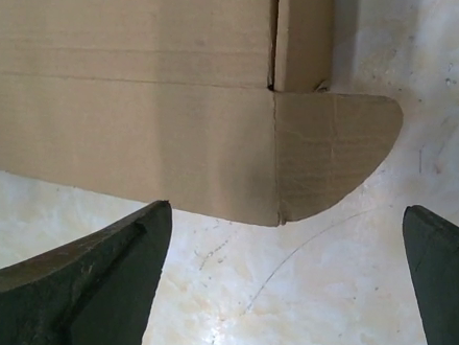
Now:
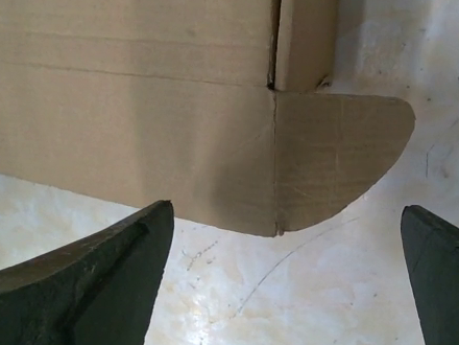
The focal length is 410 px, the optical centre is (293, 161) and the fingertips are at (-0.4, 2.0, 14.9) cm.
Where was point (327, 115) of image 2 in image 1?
[321, 112]
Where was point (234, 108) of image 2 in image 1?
[238, 108]
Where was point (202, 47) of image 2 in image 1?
[211, 55]
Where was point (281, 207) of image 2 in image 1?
[283, 198]
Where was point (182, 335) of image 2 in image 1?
[195, 333]
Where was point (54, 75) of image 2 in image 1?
[80, 85]
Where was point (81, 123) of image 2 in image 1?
[104, 127]
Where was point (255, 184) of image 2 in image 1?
[258, 177]
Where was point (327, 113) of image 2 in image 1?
[321, 111]
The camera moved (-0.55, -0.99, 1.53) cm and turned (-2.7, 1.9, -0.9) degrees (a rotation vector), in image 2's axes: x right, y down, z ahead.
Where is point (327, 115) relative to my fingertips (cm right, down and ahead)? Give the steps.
Match in image 1: (321, 112)
Lens distortion: small
Corrected for the turn = (321, 112) rotated by (2.7, -1.9, 0.9) degrees = (308, 93)
Parallax in y = 93 - 115 = -22 px
Pixels from centre = 93 - 161 = -68 px
Depth = (focal length * move down - pixels from centre * move ahead) / parallax = (410 * (-0.99) - (-68) * 1.53) / (-22) = (-405.9 - (-104.04)) / (-22) = -301.86 / (-22) = 13.7 cm
Right of the camera = (x - centre x) * depth / focal length = (327 - 293) * 13.7 / 410 = 1.1 cm
Down from the camera = (y - centre y) * depth / focal length = (115 - 161) * 13.7 / 410 = -1.5 cm
Offset = (right, down, depth) - fingertips = (1.1, -1.5, 13.7) - (-0.4, 2.0, 14.9) = (1.5, -3.5, -1.2) cm
Would closing now pinch that exact spot? no
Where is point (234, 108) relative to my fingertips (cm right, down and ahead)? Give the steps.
Match in image 1: (238, 108)
Lens distortion: small
Corrected for the turn = (238, 108) rotated by (2.7, -1.9, 0.9) degrees = (225, 87)
Parallax in y = 87 - 108 = -21 px
Pixels from centre = 87 - 161 = -74 px
Depth = (focal length * move down - pixels from centre * move ahead) / parallax = (410 * (-0.99) - (-74) * 1.53) / (-21) = (-405.9 - (-113.22)) / (-21) = -292.68 / (-21) = 13.9 cm
Right of the camera = (x - centre x) * depth / focal length = (234 - 293) * 13.9 / 410 = -2.0 cm
Down from the camera = (y - centre y) * depth / focal length = (108 - 161) * 13.9 / 410 = -1.8 cm
Offset = (right, down, depth) - fingertips = (-2.0, -1.8, 13.9) - (-0.4, 2.0, 14.9) = (-1.6, -3.8, -1.0) cm
Would closing now pinch that exact spot? no
